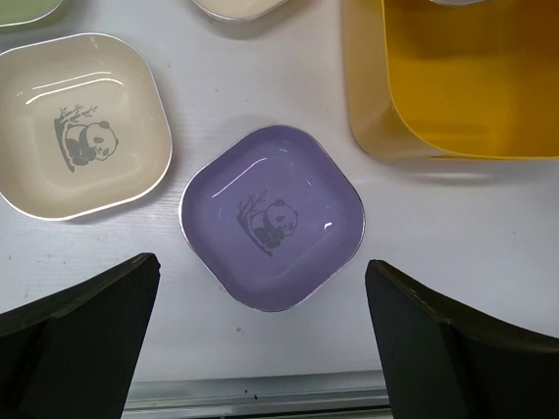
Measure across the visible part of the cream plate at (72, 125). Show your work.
Actual span ≈ 14.5 cm
Opposite edges: (46, 42), (97, 210)
Span in pixels = √((97 - 46)² + (210 - 42)²) = 176 px
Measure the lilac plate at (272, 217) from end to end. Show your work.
Actual span ≈ 14.5 cm
Opposite edges: (211, 269), (336, 165)
Span in pixels = √((336 - 211)² + (269 - 165)²) = 163 px
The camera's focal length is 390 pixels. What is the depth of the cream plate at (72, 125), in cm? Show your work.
Distance from the camera = focal length × actual span / span in pixels = 390 × 14.5 / 176 = 32.1 cm
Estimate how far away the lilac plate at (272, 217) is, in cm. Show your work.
Distance from the camera = focal length × actual span / span in pixels = 390 × 14.5 / 163 = 34.7 cm
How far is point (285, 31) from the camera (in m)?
0.374
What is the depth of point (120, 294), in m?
0.116
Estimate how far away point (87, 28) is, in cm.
34.5
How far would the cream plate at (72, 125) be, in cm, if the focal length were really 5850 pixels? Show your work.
Distance from the camera = focal length × actual span / span in pixels = 5850 × 14.5 / 176 = 482.0 cm
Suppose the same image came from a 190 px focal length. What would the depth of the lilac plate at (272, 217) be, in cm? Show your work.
Distance from the camera = focal length × actual span / span in pixels = 190 × 14.5 / 163 = 16.9 cm
